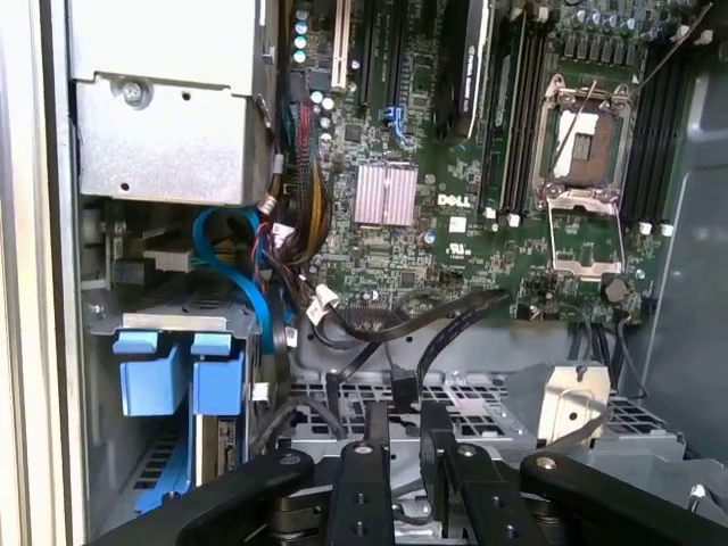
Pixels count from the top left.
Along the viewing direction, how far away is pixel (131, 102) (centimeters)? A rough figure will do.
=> approximately 17 cm
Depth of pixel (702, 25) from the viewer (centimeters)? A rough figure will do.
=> approximately 33 cm
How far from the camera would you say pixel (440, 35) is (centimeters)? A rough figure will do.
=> approximately 31 cm
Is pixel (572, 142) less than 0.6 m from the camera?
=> yes
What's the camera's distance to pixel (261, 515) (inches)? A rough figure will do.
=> approximately 4 in
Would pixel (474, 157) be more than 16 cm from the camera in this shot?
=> yes
